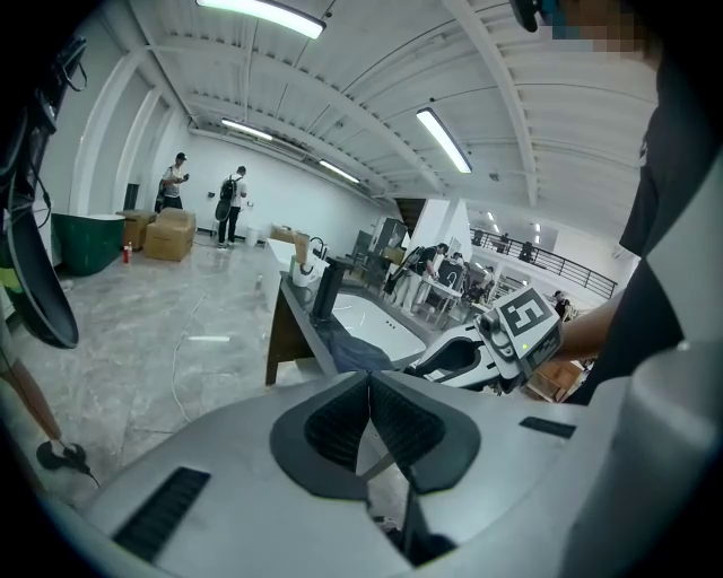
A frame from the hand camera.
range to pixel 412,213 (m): 4.3
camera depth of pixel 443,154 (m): 2.2
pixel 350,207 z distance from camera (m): 5.1
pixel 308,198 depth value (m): 4.5
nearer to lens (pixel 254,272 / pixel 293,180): pixel 254,272
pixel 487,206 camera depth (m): 2.7
